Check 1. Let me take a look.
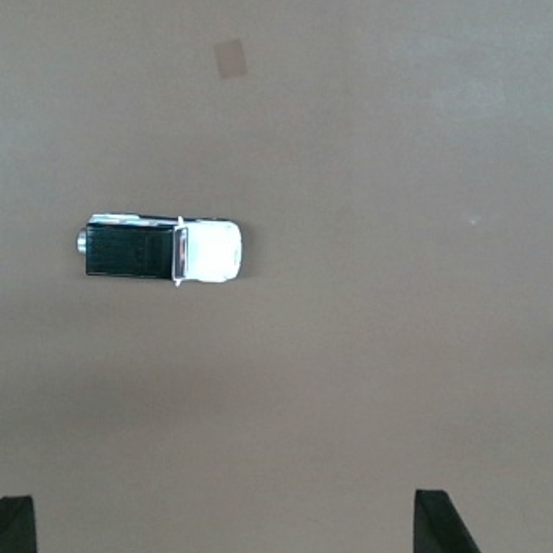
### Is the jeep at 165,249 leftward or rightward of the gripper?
Left.

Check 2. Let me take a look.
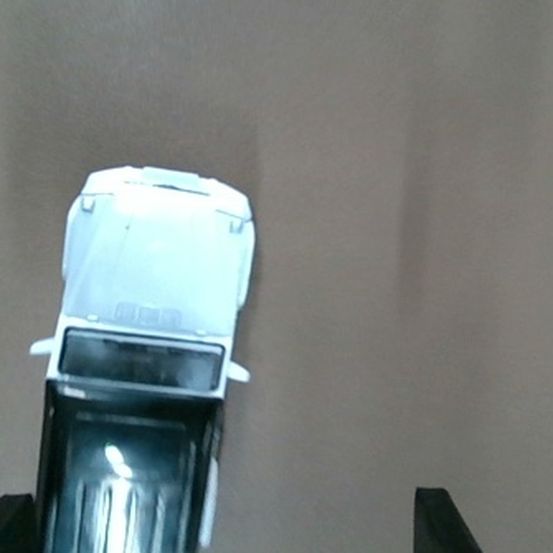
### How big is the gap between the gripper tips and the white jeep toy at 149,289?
About 6.0cm.

